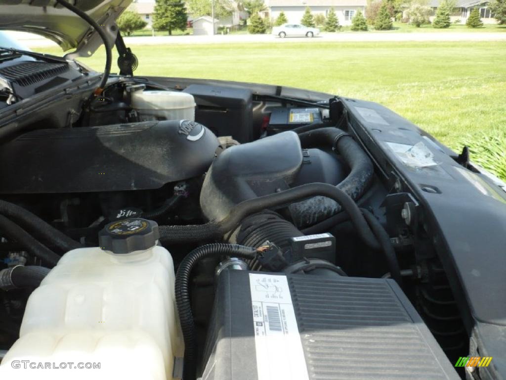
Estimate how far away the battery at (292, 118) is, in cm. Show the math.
Opposite edges: (268, 120), (323, 120)
Actual span: about 32.2 cm
Span in pixels = 323 - 268 = 55 px
Focal length: about 480 px
Depth = focal length * actual span / span in pixels = 480 * 32.2 / 55 = 281.0 cm
